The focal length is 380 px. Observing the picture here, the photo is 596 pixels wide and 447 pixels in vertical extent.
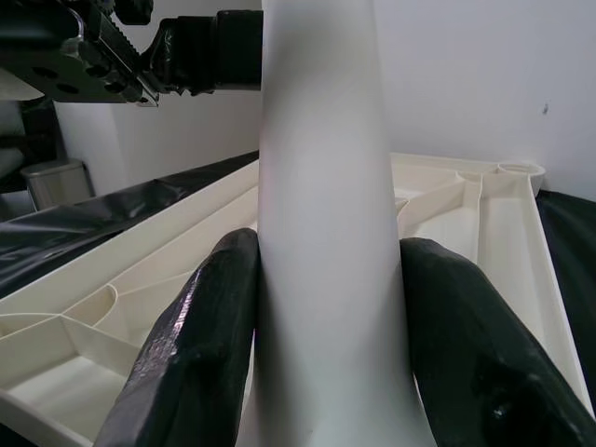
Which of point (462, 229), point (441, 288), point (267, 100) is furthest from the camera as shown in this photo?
point (462, 229)

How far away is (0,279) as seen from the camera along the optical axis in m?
0.343

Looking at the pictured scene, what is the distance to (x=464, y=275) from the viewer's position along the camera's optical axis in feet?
0.227

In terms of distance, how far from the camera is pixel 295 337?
76 millimetres

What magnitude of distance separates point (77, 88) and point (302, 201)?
74 millimetres

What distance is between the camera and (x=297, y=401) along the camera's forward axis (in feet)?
0.238

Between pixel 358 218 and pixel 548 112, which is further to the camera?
pixel 548 112

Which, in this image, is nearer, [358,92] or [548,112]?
[358,92]

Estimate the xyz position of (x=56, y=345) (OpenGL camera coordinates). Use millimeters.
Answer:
(-153, -80, -237)

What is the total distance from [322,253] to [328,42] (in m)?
0.054

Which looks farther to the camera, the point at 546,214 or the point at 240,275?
the point at 546,214

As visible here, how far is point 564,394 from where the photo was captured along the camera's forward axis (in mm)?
55

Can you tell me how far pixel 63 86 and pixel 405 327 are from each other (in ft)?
0.360

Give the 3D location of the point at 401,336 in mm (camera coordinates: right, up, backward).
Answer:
(21, -25, -79)

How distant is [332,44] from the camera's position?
94mm

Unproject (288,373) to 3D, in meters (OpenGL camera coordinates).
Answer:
(-0.002, -0.031, -0.075)

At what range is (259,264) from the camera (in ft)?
0.281

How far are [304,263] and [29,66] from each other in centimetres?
8.5

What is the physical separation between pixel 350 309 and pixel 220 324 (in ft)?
0.090

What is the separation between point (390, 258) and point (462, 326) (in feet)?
0.078

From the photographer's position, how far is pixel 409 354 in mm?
80

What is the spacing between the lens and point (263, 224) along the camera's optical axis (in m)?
0.089

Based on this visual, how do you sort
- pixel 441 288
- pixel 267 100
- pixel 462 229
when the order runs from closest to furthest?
pixel 441 288, pixel 267 100, pixel 462 229
